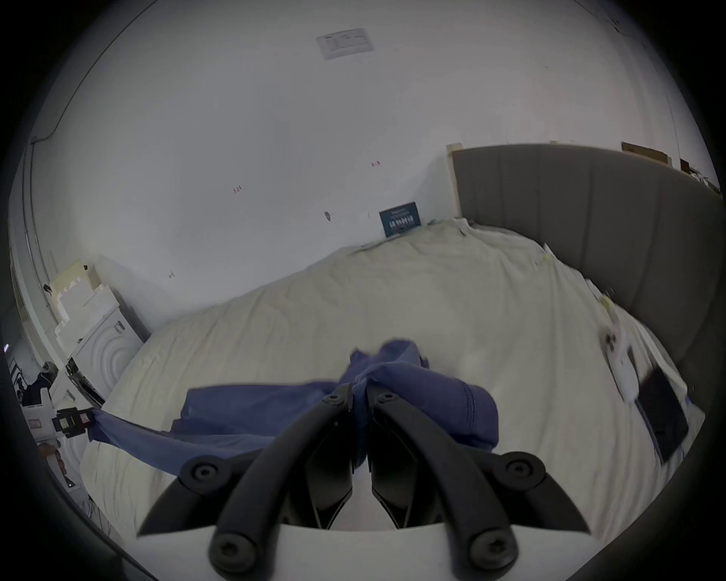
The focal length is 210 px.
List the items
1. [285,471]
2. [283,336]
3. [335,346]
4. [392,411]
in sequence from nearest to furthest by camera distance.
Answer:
[285,471] → [392,411] → [335,346] → [283,336]

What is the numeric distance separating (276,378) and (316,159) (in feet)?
2.743

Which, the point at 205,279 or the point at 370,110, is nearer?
the point at 370,110

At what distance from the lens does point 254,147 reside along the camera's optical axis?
716 mm

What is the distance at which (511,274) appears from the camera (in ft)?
1.384

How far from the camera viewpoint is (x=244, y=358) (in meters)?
0.502

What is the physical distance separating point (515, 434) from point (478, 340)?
6.77 inches

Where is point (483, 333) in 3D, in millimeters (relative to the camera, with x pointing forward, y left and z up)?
(337, -212, -75)

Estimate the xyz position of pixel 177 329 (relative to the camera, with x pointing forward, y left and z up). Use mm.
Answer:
(875, 1015, -210)

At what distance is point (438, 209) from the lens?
0.952 metres

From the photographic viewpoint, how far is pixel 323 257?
1.004 metres

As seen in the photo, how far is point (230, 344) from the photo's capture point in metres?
0.582

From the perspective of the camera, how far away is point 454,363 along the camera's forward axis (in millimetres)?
317

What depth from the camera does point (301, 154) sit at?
76.8cm

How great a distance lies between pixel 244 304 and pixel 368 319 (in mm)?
621

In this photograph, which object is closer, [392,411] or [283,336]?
[392,411]

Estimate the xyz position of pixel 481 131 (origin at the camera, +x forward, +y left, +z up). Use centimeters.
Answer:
(76.6, -58.8, 79.0)

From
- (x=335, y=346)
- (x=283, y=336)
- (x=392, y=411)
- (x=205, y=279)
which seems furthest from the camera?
(x=205, y=279)

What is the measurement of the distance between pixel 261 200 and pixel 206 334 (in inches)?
24.33

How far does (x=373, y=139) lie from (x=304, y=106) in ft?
1.102

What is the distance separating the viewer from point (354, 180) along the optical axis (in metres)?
0.854

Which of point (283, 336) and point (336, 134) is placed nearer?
point (283, 336)

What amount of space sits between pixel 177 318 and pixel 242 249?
0.742 metres
